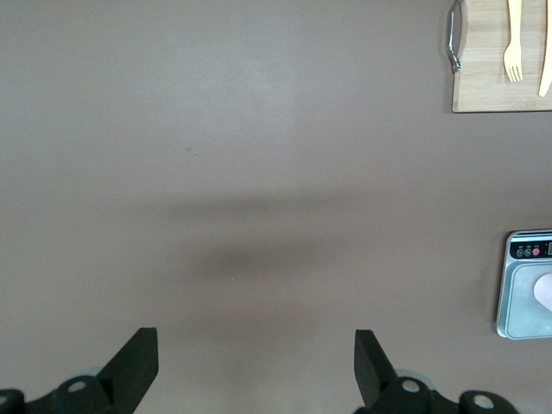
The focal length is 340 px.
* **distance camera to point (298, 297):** 58.3 centimeters
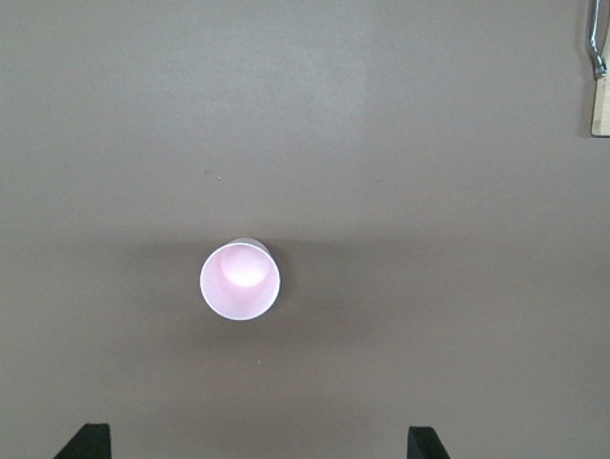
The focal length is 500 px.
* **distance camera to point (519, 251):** 57.9 centimeters
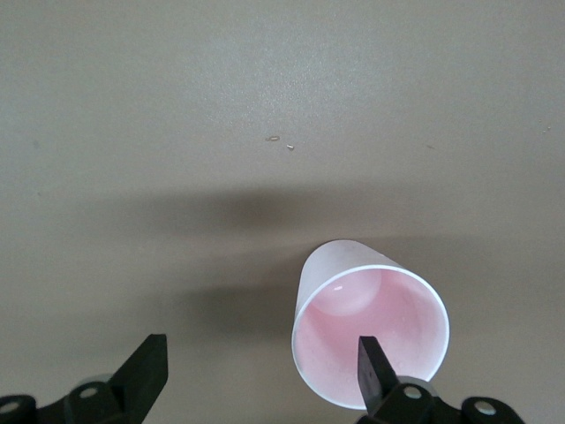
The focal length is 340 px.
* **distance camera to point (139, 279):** 23.9 centimeters
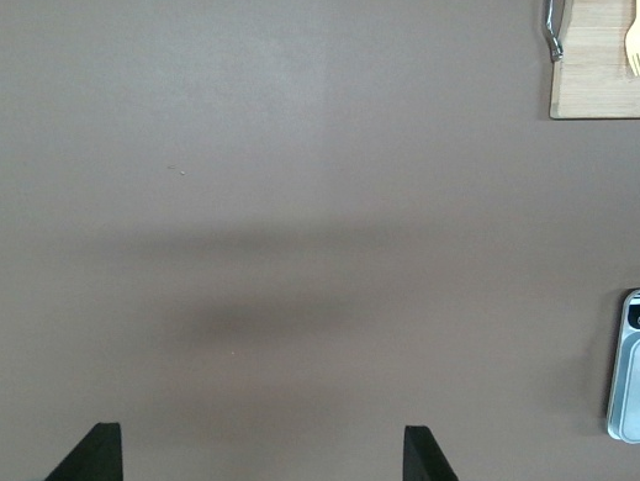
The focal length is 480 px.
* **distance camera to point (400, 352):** 58.4 centimeters
